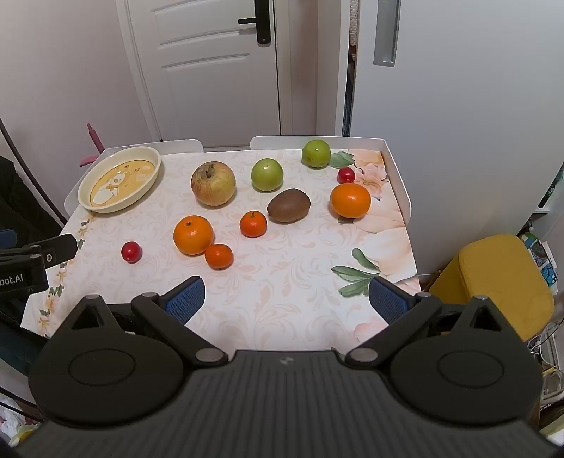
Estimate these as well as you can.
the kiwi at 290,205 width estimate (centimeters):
6.4
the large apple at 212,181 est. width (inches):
2.8
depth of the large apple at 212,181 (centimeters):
38.5
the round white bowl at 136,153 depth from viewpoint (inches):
19.8
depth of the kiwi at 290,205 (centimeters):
38.3
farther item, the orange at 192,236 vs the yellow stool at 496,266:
yellow stool
